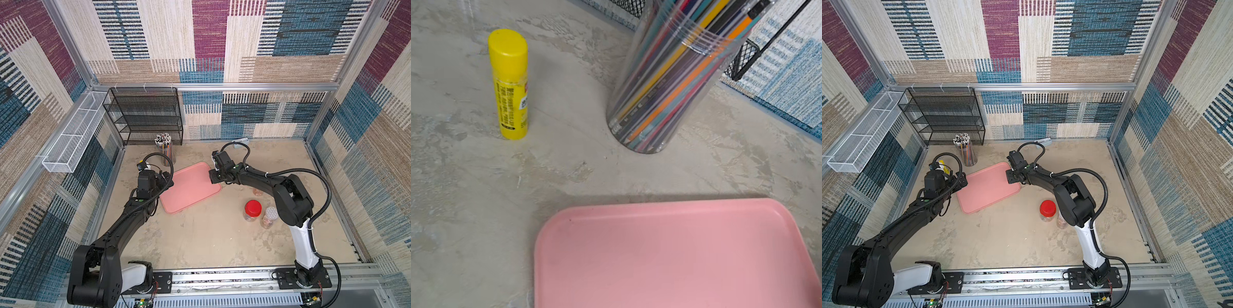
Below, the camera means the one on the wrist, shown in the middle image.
(1) Looking at the yellow glue stick near (509, 83), how wide is it, in cm?
Solution: about 2.4 centimetres
(2) Measure longest side of the yellow glue stick near (509, 83). Use cm.
Solution: about 9.3 centimetres
(3) Range to the yellow glue stick near (509, 83), in cm?
Solution: about 19.3 centimetres
